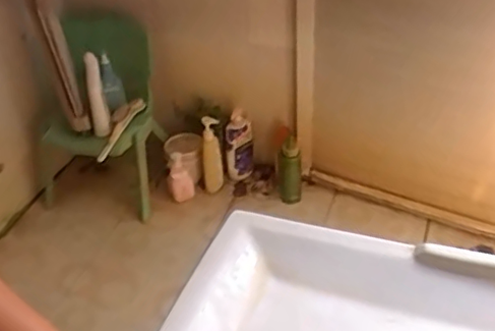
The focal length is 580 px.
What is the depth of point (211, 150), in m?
1.751
